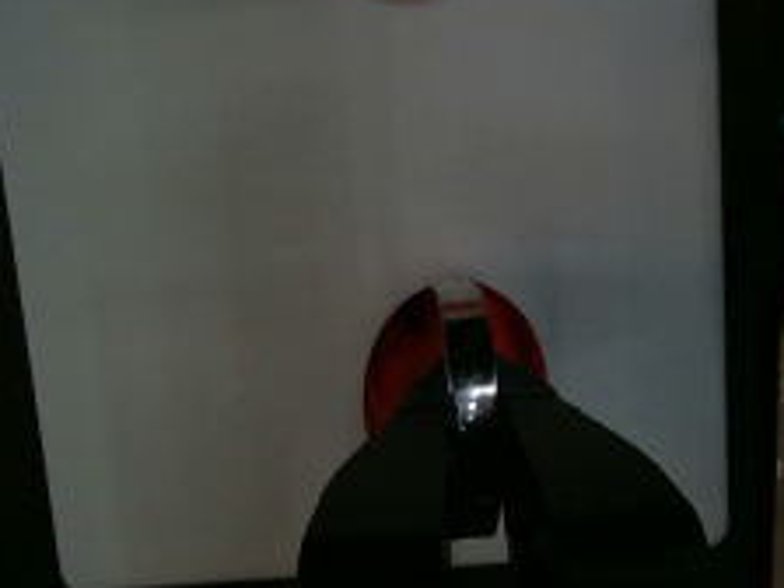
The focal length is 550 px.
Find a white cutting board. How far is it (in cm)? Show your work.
Location: (232, 155)
Endpoints: (15, 231), (718, 214)
Span in the image = √((718 - 15)² + (231 - 214)²) = 703 px
Real span ≈ 26.8 cm
Depth = focal length × real span / span in the image = 550 × 26.8 / 703 = 21.0 cm
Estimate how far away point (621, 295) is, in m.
0.201
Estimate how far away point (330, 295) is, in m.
0.209
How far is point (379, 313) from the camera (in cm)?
20.8
